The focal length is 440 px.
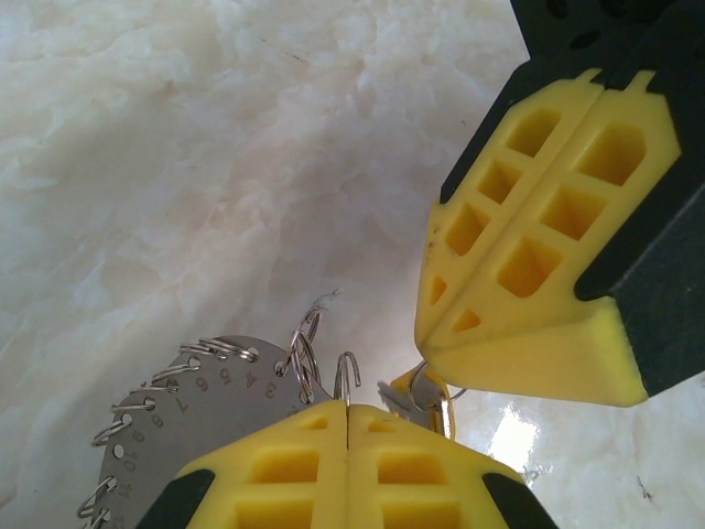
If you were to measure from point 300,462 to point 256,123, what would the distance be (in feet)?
0.691

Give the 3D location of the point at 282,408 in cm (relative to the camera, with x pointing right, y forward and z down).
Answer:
(-1.6, 11.4, 3.7)

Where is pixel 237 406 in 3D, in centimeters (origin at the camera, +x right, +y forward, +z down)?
(-2.9, 11.8, 3.8)

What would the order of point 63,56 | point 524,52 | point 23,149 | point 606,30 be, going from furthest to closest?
point 524,52
point 63,56
point 23,149
point 606,30

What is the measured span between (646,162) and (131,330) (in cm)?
18.6

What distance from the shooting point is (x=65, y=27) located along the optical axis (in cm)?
25.2

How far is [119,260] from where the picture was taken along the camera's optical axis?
0.196 meters

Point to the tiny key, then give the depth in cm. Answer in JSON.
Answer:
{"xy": [437, 399], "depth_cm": 10.8}

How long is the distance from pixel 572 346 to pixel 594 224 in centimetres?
2.0

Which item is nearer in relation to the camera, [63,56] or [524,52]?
[63,56]

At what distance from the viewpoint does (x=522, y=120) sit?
0.297 ft

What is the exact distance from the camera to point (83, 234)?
7.83 inches

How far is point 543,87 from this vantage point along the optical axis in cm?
8.9

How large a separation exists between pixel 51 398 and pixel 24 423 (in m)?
0.012

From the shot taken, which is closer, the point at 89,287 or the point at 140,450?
the point at 140,450

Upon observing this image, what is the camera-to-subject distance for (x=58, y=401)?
0.549 ft

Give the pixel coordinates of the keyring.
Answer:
(209, 386)

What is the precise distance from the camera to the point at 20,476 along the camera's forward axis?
155 mm

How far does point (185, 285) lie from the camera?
0.645 feet
